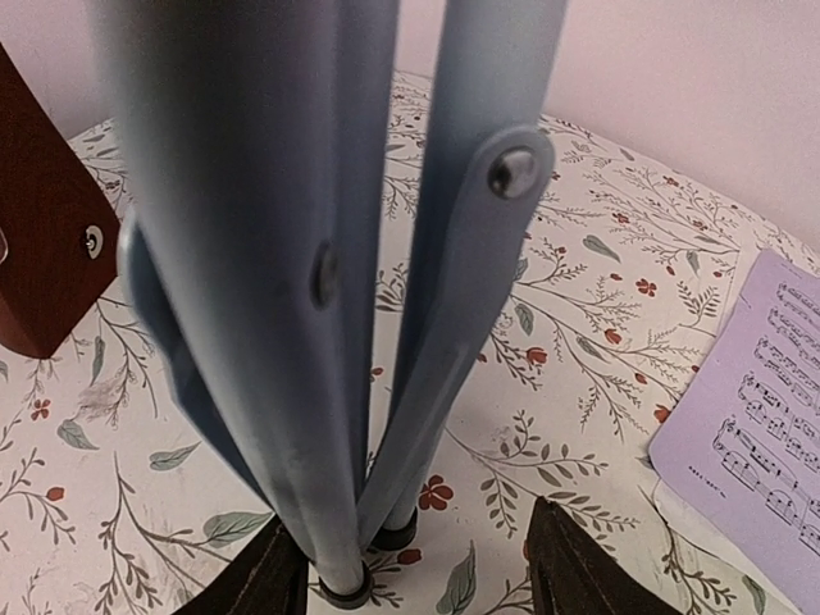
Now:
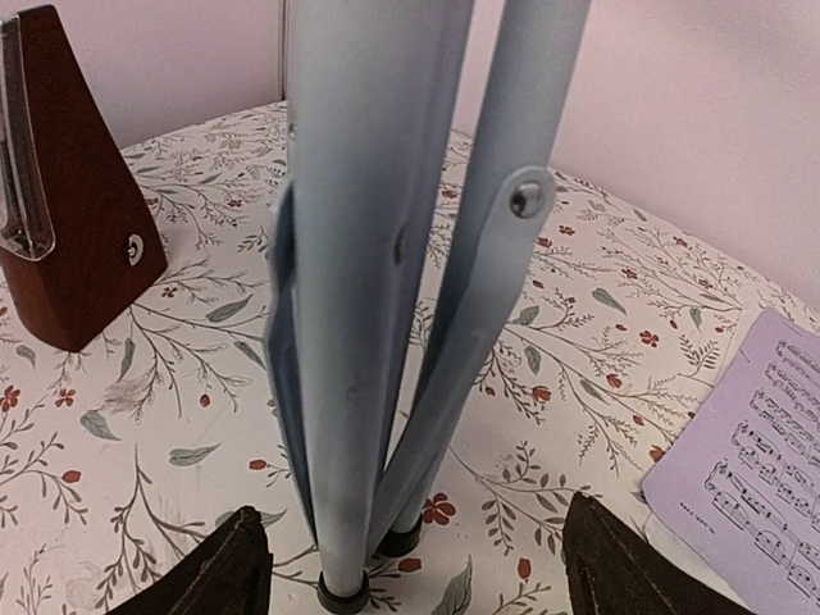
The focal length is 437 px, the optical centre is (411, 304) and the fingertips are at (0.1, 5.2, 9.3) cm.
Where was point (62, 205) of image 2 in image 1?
[9, 209]
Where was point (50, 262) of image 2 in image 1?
[6, 269]
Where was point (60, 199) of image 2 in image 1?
[7, 202]
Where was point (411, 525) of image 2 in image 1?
[406, 521]
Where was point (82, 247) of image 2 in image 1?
[37, 249]
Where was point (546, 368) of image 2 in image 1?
[539, 327]
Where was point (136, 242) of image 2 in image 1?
[94, 234]
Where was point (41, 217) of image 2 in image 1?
out of view
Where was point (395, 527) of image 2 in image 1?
[387, 524]
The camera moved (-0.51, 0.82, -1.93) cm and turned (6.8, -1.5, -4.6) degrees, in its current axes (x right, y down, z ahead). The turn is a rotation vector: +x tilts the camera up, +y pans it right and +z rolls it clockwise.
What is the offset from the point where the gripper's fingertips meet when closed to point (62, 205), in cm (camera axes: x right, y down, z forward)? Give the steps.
In image 1: (9, 209)
Lens distortion: too large to triangulate
Estimated depth ≈ 18.7 cm
Right of the camera ≈ -19.7 cm
Down from the camera ≈ -5.6 cm
Offset = (right, down, depth) - fingertips = (-19.7, -5.6, 18.7) - (0.1, 5.2, 9.3) = (-19.8, -10.8, 9.4) cm
Would the fingertips close on that exact spot? no
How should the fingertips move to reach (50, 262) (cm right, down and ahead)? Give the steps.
In image 1: (6, 269)
Lens distortion: too large to triangulate
Estimated depth ≈ 18.8 cm
Right of the camera ≈ -20.5 cm
Down from the camera ≈ -2.4 cm
Offset = (right, down, depth) - fingertips = (-20.5, -2.4, 18.8) - (0.1, 5.2, 9.3) = (-20.6, -7.6, 9.5) cm
Would the fingertips close on that exact spot? no
